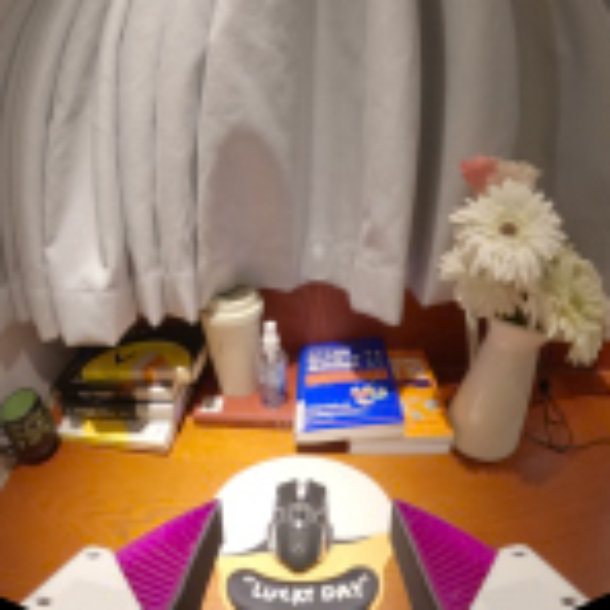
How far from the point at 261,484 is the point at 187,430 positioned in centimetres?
16.0

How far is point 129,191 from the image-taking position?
0.351 meters

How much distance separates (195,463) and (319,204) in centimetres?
41.2

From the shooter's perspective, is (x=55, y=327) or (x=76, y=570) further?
(x=55, y=327)

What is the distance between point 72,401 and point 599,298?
0.758 metres

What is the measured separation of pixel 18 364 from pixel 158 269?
0.348 metres

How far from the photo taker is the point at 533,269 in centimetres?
27.6

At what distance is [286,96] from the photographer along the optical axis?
1.258 ft

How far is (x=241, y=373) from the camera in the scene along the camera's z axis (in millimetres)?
525

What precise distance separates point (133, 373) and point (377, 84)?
509mm

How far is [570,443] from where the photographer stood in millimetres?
452

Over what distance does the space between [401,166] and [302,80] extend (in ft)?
0.643

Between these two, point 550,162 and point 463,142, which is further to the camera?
point 550,162

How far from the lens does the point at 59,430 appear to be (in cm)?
46.9

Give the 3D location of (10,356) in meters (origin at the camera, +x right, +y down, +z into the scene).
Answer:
(-0.493, 0.060, 0.446)

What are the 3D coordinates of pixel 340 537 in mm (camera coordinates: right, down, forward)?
(41, 260, 346)

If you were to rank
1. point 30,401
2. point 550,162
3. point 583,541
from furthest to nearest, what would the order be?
1. point 550,162
2. point 30,401
3. point 583,541

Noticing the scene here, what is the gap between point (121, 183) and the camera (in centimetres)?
34.8

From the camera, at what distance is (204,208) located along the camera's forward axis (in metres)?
0.390

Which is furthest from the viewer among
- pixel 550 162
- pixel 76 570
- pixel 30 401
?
pixel 550 162

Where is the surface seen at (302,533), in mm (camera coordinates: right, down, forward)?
(-2, 234, 319)

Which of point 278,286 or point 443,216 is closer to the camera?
point 443,216

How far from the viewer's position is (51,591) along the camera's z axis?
54mm
